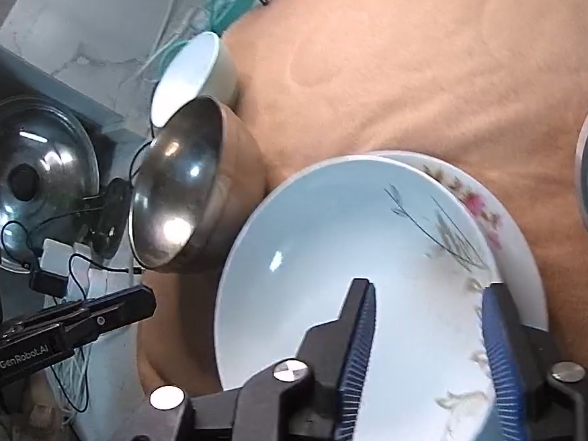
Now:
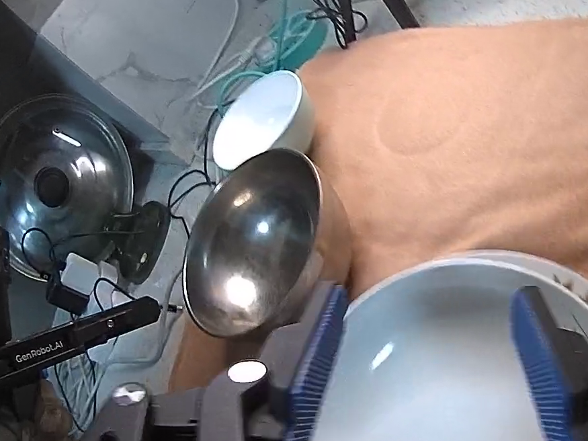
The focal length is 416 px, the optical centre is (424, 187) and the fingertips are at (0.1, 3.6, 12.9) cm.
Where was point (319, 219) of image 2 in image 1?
[223, 147]
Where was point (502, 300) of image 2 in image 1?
[373, 193]
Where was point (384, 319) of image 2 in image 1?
[276, 226]
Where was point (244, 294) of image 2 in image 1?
[182, 232]
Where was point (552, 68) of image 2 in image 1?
out of view
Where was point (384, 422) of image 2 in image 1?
[289, 325]
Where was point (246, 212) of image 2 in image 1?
[178, 160]
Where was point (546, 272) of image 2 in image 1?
[415, 164]
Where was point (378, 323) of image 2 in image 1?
[272, 231]
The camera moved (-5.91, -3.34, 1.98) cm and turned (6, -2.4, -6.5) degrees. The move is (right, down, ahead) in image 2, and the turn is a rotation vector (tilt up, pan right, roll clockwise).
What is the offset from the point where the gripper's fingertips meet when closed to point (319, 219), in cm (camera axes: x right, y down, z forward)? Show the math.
Same point in image 1: (223, 147)
Lens distortion: too large to triangulate
Depth ≈ 24.0 cm
Right of the camera ≈ -6.2 cm
Down from the camera ≈ 1.9 cm
Offset = (right, down, depth) - fingertips = (-6.2, 1.9, 24.0) - (0.1, 3.6, 12.9) = (-6.3, -1.7, 11.1) cm
Between the fingers? no
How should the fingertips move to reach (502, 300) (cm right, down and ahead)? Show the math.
Same point in image 1: (373, 193)
Lens distortion: small
Corrected for the turn = (373, 193) rotated by (-6, 2.4, 6.5) degrees = (387, 232)
Disparity in x = 387 - 502 = -115 px
Pixels from centre = 387 - 424 = -37 px
Depth = (focal length * move right - pixels from centre * move ahead) / disparity = (416 * (-5.91) - (-37) * 1.98) / (-115) = (-2458.56 - (-73.26)) / (-115) = -2385.3 / (-115) = 20.7 cm
Right of the camera ≈ 4.0 cm
Down from the camera ≈ 5.9 cm
Offset = (right, down, depth) - fingertips = (4.0, 5.9, 20.7) - (0.1, 3.6, 12.9) = (3.9, 2.3, 7.8) cm
Between the fingers? no
